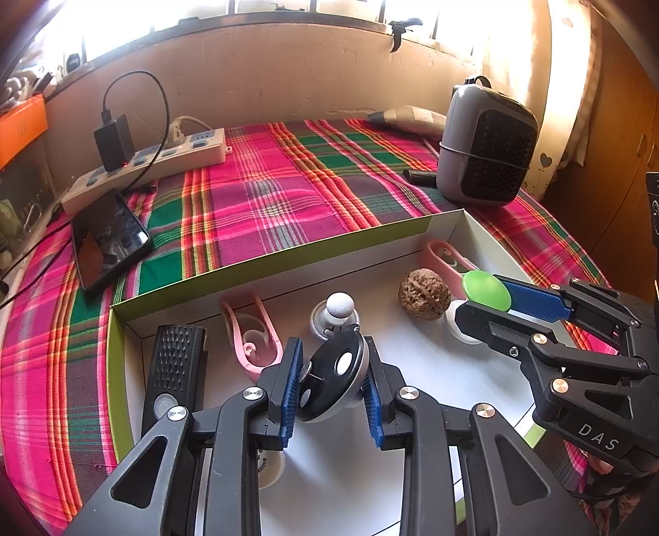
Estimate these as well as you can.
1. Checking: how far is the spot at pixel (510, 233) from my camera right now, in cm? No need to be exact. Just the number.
23
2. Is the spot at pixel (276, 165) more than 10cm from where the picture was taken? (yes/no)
yes
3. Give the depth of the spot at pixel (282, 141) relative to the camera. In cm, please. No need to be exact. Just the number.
31
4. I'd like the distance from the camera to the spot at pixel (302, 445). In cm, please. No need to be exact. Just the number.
10
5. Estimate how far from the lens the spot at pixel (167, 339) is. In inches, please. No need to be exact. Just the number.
4
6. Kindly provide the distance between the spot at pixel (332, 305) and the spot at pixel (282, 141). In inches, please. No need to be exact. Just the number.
12
